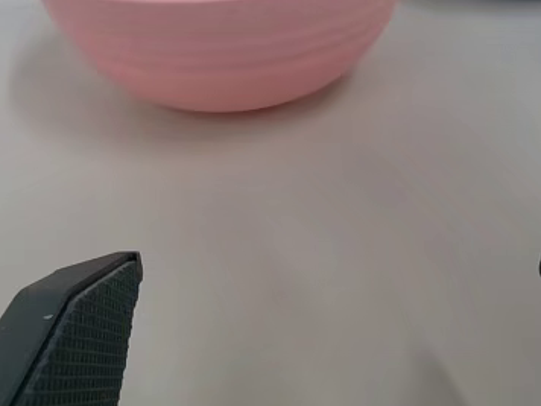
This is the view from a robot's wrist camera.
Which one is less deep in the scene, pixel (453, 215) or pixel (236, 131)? pixel (453, 215)
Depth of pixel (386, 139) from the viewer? 0.210 m
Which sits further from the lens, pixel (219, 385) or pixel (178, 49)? pixel (178, 49)
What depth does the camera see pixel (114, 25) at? 0.178 m
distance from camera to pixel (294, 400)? 0.133 m
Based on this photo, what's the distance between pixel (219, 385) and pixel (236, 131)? 0.108 m
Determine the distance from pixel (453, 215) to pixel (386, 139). 0.044 m
